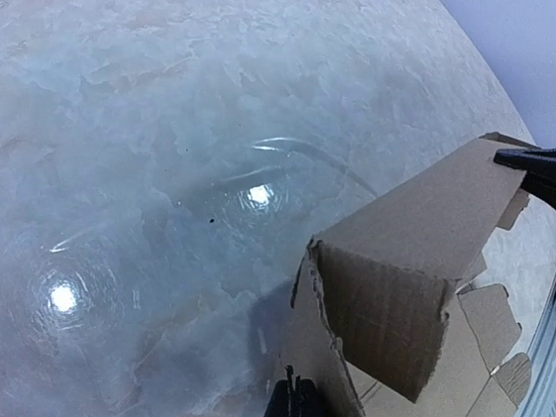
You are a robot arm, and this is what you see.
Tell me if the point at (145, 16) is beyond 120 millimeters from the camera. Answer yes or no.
Yes.
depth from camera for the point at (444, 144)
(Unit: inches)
Maybe 13.1 inches.
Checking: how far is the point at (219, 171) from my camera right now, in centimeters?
Close to 20.3 centimeters.
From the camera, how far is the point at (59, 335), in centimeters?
Somewhere near 13.3 centimeters.
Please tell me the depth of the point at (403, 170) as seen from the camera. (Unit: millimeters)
The depth is 282 millimeters.
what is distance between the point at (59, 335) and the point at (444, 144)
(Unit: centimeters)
~36.3 centimeters
